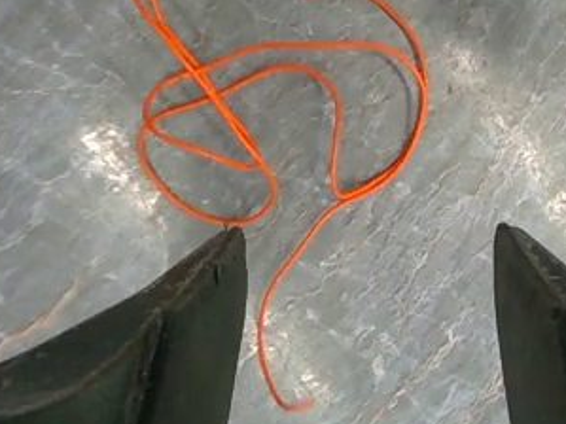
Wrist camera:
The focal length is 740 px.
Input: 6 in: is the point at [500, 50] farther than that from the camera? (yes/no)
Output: Yes.
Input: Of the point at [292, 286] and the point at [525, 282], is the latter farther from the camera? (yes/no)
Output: No.
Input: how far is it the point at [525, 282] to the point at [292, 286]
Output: Around 7.0 in.
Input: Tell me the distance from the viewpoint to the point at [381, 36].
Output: Around 10.5 in.
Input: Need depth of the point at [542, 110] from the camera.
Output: Around 10.9 in.
